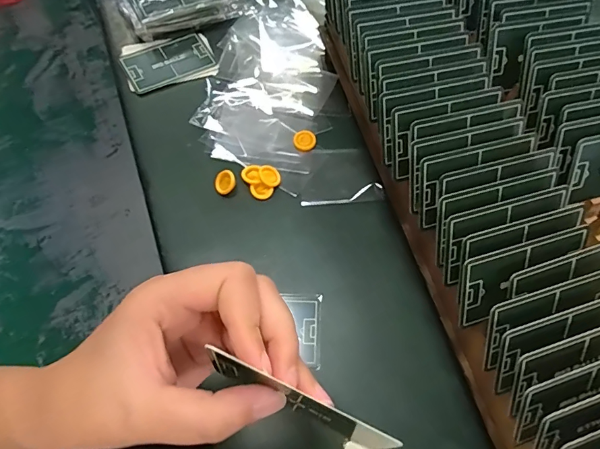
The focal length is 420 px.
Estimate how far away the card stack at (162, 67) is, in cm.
41.6
